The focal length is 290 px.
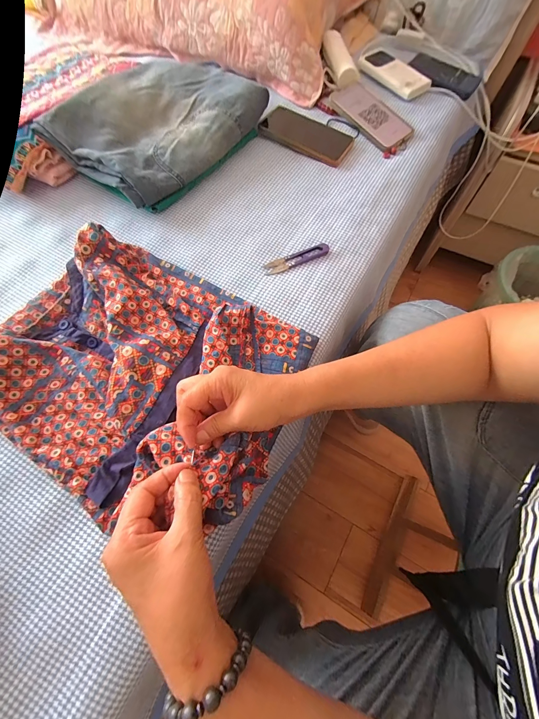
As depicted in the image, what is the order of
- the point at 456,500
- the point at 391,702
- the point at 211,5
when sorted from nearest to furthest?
the point at 391,702, the point at 456,500, the point at 211,5

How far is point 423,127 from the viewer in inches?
21.35

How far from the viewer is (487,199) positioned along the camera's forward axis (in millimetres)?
764

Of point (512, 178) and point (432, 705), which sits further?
point (512, 178)

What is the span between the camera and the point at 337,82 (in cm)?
56.8

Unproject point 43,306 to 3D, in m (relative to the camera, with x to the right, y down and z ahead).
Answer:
(-0.292, -0.068, 0.371)

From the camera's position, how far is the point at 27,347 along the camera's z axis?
13.01 inches

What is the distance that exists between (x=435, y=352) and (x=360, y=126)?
0.487 m

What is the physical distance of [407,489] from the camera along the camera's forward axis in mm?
747

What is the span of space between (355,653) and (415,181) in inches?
26.87

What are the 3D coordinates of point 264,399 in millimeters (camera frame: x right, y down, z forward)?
(-5, 36, 257)

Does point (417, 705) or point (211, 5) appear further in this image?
point (211, 5)

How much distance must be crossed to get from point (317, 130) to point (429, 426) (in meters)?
0.549

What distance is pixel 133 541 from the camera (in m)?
0.197

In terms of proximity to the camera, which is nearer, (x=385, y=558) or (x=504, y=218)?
(x=385, y=558)

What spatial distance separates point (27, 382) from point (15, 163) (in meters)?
0.357

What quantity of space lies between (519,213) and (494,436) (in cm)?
71.5

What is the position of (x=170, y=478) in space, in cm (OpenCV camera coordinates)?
(-8.3, 9.9, 24.0)

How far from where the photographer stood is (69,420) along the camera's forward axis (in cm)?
31.7

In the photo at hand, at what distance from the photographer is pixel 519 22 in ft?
2.022

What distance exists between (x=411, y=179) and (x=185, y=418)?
1.788 ft

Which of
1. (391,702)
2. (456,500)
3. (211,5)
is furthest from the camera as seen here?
(211,5)

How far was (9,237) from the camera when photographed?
43.5 centimetres
